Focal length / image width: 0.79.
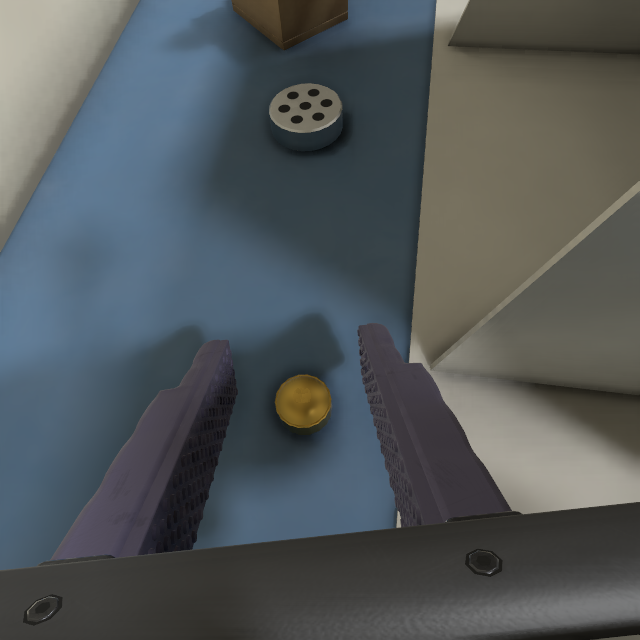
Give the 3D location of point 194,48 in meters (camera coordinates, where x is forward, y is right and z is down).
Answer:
(0.379, -0.093, -0.202)

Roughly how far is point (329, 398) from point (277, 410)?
23mm

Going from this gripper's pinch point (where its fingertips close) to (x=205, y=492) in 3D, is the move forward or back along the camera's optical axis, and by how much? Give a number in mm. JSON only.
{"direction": "back", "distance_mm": 66}

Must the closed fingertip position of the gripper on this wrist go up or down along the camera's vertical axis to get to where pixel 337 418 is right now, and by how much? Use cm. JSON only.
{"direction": "down", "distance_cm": 2.9}

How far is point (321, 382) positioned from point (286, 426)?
25 millimetres

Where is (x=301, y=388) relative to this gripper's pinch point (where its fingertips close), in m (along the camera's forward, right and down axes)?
(0.015, 0.001, 0.014)

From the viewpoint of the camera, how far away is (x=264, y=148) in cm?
32.3

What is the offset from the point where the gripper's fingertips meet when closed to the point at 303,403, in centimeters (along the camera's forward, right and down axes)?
(1.2, 0.2, 2.0)

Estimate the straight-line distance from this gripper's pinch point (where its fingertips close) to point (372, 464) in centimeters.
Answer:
5.8

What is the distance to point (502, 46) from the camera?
13.96 inches

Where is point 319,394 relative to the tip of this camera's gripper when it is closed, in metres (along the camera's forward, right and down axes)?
(0.015, 0.009, 0.016)

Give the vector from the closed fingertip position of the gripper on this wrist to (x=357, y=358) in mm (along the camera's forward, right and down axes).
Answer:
(40, 28, 3)

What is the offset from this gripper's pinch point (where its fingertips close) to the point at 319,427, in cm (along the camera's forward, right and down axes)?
(1.9, 0.9, 3.2)

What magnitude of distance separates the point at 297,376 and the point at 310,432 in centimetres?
2.6

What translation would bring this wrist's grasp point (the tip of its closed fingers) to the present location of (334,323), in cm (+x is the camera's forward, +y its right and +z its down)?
(5.0, 1.7, -1.4)

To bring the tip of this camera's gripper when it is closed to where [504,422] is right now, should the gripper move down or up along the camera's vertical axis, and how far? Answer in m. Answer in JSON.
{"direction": "down", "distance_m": 0.029}

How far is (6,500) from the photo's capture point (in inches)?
8.73

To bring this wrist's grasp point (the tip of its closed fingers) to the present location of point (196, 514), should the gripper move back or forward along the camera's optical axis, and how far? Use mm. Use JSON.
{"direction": "back", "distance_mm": 78}

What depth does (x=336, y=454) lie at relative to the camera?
0.736 ft

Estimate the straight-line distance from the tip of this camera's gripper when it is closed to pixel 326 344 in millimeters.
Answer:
46
